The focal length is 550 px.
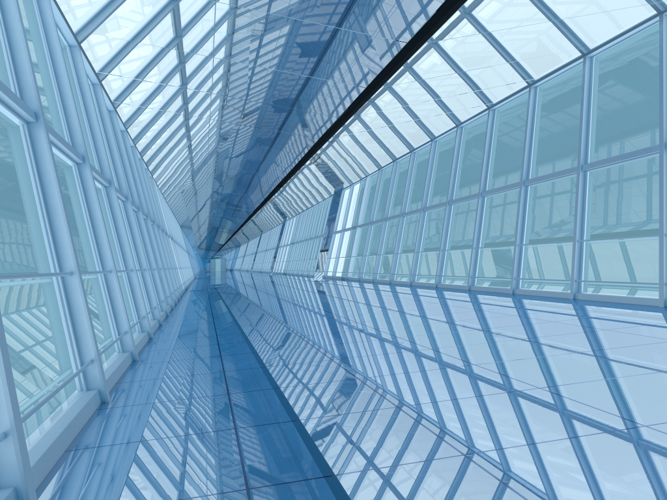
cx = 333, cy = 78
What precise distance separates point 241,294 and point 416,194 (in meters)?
20.9

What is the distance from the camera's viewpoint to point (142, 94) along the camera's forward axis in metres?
11.1

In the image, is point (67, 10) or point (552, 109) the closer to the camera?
point (67, 10)

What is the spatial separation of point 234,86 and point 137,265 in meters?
24.7

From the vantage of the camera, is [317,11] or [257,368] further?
[317,11]

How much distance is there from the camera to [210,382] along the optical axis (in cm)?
460

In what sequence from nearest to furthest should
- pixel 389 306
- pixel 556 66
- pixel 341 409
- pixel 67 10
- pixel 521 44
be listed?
pixel 341 409, pixel 67 10, pixel 521 44, pixel 389 306, pixel 556 66

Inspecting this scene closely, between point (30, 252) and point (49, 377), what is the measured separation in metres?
3.94

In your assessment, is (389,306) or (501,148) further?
(501,148)

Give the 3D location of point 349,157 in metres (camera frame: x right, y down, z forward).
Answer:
(0.49, 2.45, 17.10)

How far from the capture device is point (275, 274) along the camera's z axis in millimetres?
42098

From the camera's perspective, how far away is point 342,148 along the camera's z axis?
14.8m

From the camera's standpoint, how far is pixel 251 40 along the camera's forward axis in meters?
7.85

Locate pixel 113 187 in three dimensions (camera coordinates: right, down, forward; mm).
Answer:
(-3332, 1647, 8334)

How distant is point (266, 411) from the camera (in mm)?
3576

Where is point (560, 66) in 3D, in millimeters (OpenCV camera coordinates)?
(4763, -241, 11572)

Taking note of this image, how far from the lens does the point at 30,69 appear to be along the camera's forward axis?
476cm

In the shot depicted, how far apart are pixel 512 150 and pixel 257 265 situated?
32769 mm

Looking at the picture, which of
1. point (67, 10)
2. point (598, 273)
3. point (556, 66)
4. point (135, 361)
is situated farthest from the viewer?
point (598, 273)

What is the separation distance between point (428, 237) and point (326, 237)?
1047 cm

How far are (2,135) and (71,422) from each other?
25736 mm

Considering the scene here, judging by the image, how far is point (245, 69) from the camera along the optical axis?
9.03m

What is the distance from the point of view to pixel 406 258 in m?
34.1
